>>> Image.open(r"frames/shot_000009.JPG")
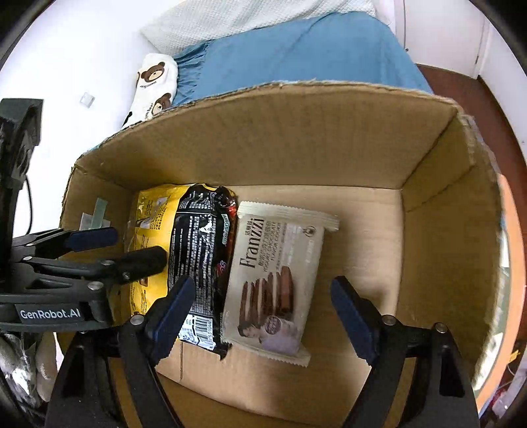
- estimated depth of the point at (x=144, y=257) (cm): 12.5
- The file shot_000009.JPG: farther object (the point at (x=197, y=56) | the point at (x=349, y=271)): point at (x=197, y=56)
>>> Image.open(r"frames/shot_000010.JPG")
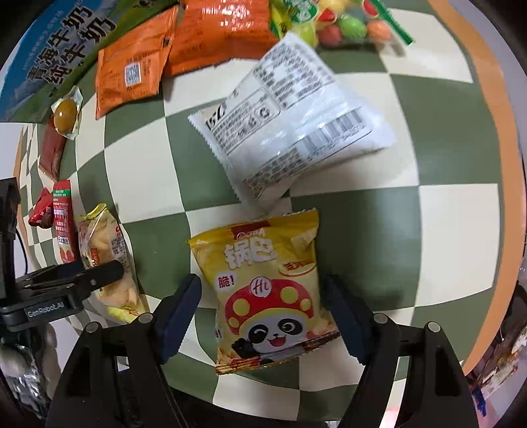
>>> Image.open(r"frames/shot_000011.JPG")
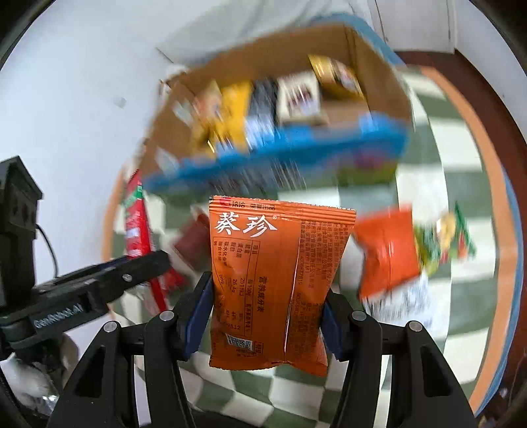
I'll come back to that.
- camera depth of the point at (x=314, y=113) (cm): 27.9
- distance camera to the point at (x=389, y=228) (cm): 22.3
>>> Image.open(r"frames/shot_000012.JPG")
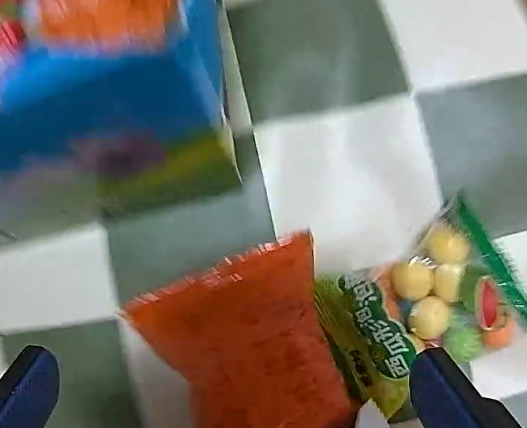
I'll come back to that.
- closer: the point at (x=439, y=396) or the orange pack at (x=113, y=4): point at (x=439, y=396)
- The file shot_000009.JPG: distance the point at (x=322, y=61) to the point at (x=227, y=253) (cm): 81.1
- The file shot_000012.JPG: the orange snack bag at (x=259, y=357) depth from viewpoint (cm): 18.3
